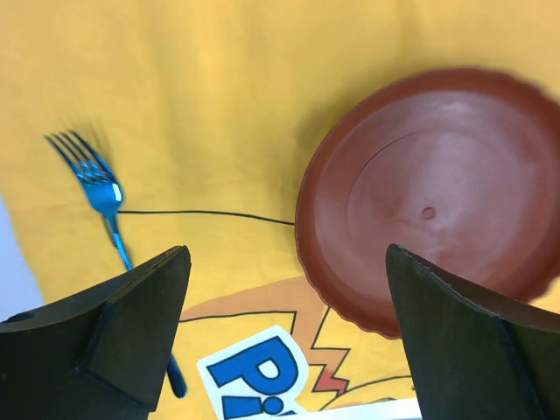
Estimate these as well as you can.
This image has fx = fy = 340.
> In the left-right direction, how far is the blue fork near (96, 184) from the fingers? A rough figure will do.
Measured sideways from the fingers, the position of the blue fork near (96, 184) is 13 centimeters to the left.
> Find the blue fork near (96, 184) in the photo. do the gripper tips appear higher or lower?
In the photo, the gripper tips appear lower than the blue fork near (96, 184).
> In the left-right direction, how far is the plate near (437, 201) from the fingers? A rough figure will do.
Measured sideways from the fingers, the position of the plate near (437, 201) is 10 centimeters to the right.
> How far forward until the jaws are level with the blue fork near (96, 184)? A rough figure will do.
For the fingertips to be even with the blue fork near (96, 184), the arm must advance 7 centimeters.
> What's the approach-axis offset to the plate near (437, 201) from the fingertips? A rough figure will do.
The forward distance from the fingertips along the tool axis to the plate near (437, 201) is 7 centimeters.
